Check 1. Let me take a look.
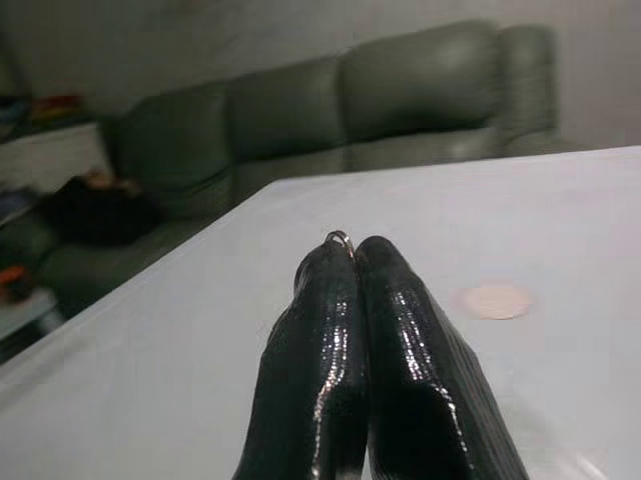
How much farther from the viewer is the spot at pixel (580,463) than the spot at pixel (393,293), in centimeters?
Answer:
9.5 cm.
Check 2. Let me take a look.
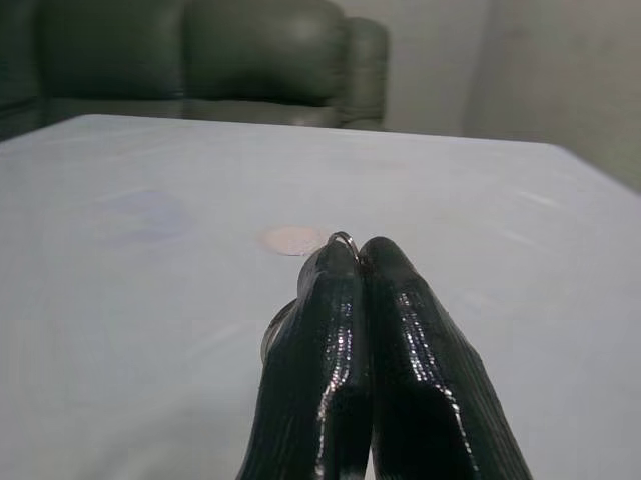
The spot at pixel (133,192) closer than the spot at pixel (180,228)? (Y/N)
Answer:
N.
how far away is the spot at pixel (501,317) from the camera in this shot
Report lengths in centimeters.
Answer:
23.3 cm.
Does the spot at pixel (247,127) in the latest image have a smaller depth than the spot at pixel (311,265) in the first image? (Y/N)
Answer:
N.
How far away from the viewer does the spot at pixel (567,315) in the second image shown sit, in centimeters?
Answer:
23.9 cm.
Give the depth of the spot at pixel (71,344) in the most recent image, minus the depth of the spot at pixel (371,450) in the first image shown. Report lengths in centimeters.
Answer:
12.5 cm.
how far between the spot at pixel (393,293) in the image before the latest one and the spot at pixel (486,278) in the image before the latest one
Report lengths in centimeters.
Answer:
26.6 cm.
